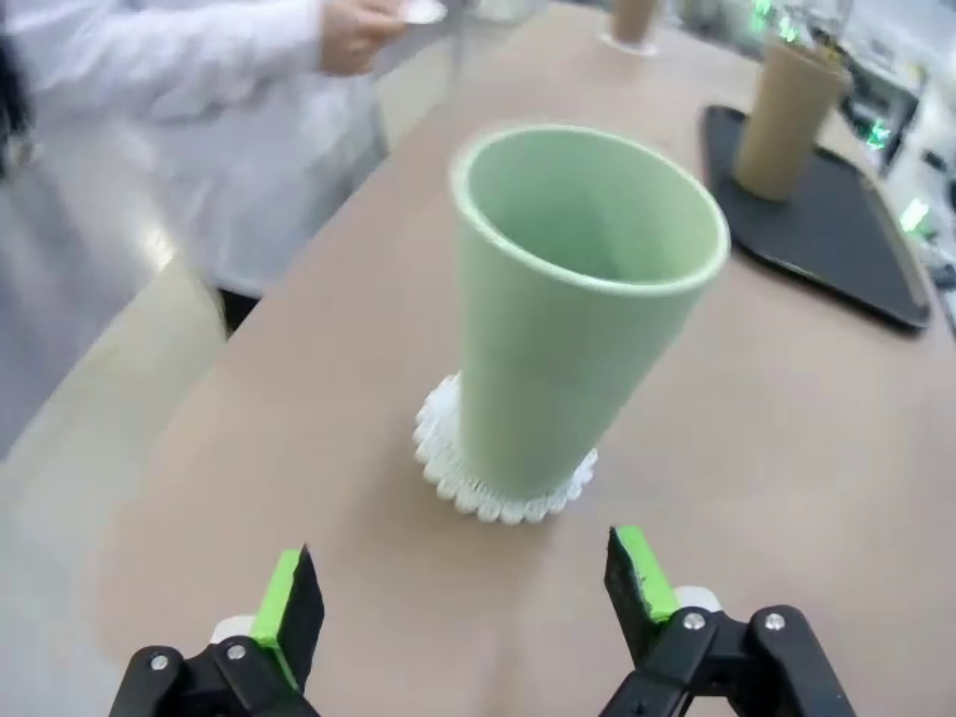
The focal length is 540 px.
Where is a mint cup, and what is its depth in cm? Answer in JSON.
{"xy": [575, 314], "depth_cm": 13.5}
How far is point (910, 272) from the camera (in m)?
0.433
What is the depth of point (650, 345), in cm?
15.2
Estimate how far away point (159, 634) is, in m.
0.189
